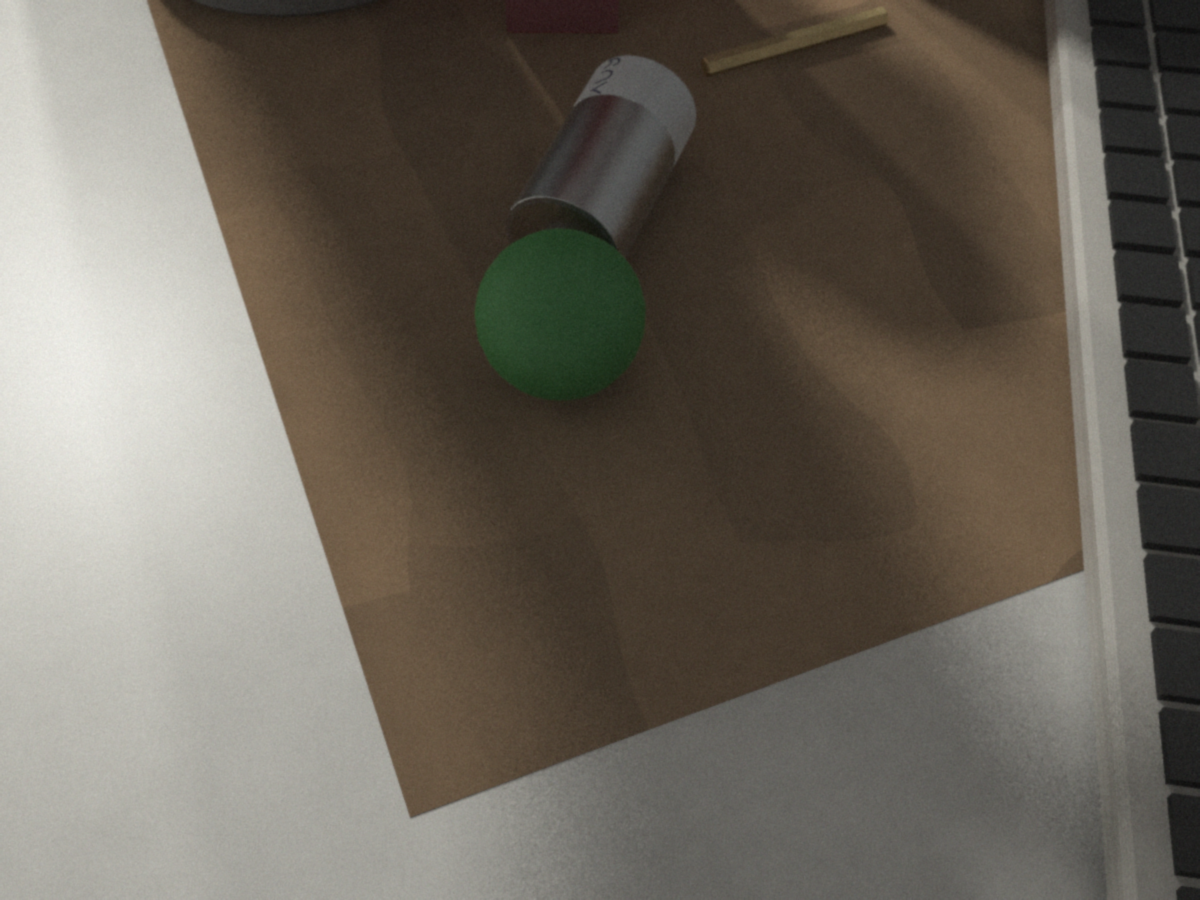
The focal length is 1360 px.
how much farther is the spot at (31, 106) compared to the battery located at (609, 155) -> 5.7 cm
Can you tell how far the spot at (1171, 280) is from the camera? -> 35.6 cm
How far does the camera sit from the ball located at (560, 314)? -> 32.0 cm
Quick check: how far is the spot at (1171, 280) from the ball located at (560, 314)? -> 16.3 cm
